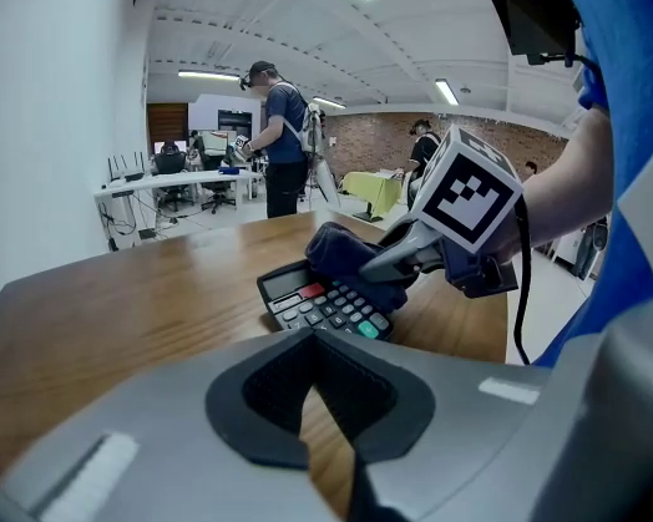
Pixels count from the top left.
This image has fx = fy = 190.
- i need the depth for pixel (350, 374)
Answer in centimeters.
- 8.2 cm
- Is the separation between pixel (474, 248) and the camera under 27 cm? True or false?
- true
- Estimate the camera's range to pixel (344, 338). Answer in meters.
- 0.101 m
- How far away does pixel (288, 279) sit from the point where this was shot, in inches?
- 10.1 in
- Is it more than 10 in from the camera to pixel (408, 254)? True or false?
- false
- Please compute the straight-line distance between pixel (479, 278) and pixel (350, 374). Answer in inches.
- 6.2 in
